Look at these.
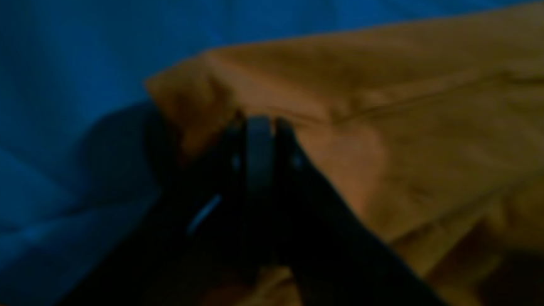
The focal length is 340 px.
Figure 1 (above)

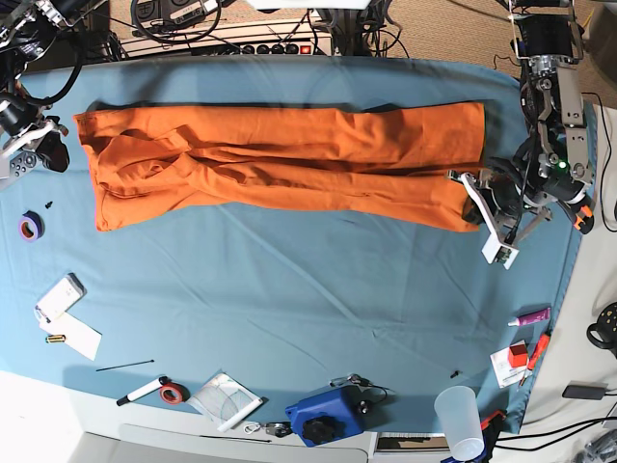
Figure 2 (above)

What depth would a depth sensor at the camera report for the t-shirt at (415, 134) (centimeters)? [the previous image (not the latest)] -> 16.8 centimeters
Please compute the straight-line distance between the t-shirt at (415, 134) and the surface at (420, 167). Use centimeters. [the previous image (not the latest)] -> 1.6 centimeters
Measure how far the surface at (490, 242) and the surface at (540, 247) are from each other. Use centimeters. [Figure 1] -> 2.3 centimeters
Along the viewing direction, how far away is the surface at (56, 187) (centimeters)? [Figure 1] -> 15.7 centimeters
